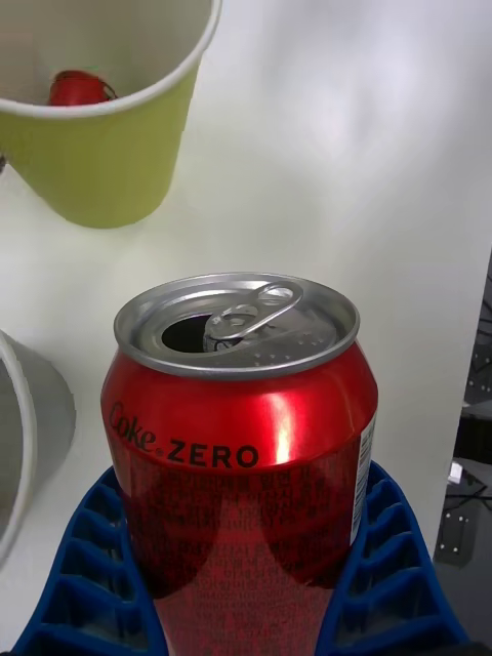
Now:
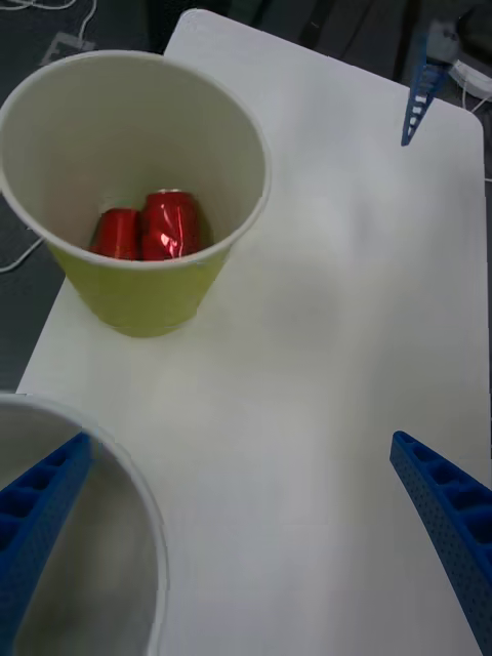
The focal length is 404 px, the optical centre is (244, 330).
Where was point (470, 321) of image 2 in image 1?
[471, 243]
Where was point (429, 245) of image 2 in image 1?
[439, 152]
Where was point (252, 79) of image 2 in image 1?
out of view
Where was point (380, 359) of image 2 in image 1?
[361, 275]
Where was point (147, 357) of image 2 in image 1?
[98, 250]
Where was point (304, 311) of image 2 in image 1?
[282, 214]
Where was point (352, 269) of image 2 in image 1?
[343, 171]
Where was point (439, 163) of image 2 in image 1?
[470, 51]
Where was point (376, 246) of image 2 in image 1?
[376, 147]
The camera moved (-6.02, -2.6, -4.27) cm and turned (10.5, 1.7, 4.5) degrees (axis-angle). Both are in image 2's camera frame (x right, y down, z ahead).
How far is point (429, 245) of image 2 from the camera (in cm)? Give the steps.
Same point in image 1: (439, 152)
Lens distortion: small
Without the rotation = (439, 152) rotated by (-10.5, -1.7, -4.5) degrees = (402, 223)
Shift in x = 402 - 429 = -27 px
Pixels from centre = 402 - 244 = 158 px
Depth = (focal length * move right - pixels from centre * move ahead) / shift = (404 * (-6.02) - 158 * (-4.27)) / (-27) = (-2432.08 - (-674.66)) / (-27) = -1757.42 / (-27) = 65.1 cm
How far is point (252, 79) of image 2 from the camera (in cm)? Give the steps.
Same point in image 1: out of view, so can't triangulate
Estimated depth ≈ 70.3 cm
